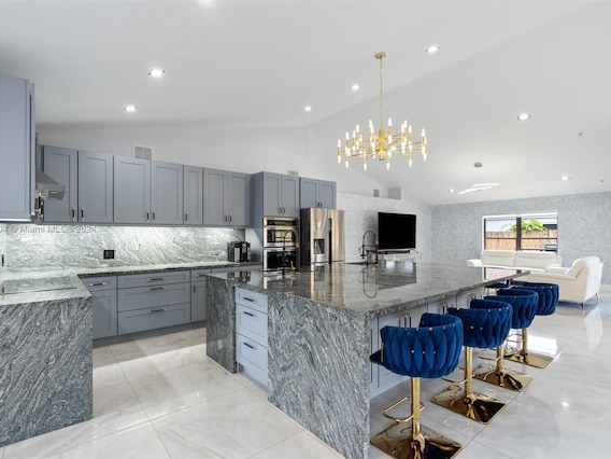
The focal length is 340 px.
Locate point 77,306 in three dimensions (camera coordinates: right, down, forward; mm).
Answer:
(-1553, 525, 2295)

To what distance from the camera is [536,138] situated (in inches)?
232

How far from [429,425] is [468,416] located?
307 mm

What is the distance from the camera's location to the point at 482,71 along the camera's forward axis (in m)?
4.46

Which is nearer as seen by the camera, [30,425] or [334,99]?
[30,425]

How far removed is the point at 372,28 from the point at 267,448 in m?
3.20

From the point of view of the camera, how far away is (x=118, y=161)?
13.6 feet

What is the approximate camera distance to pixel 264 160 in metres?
5.99

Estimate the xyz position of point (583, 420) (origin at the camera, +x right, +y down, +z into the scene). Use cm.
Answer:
(190, 130, 233)

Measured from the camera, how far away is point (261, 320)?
2.68m

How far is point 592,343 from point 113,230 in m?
5.96

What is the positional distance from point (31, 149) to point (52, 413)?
1.78 metres

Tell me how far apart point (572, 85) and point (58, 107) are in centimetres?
609

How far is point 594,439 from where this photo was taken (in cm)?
212

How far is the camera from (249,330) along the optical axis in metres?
2.86

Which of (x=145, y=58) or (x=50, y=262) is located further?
(x=50, y=262)

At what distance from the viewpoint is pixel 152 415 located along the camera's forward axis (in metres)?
2.41

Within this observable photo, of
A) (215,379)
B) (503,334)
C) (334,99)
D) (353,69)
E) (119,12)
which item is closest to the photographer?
(119,12)

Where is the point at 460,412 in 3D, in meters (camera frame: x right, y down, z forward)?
(1.11, 1.30, 2.43)

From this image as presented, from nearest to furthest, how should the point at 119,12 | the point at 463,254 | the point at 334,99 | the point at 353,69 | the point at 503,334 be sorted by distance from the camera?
the point at 119,12
the point at 503,334
the point at 353,69
the point at 334,99
the point at 463,254

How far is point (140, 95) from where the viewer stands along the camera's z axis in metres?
3.27

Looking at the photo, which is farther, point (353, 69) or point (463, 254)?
point (463, 254)

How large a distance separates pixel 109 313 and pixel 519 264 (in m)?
8.02
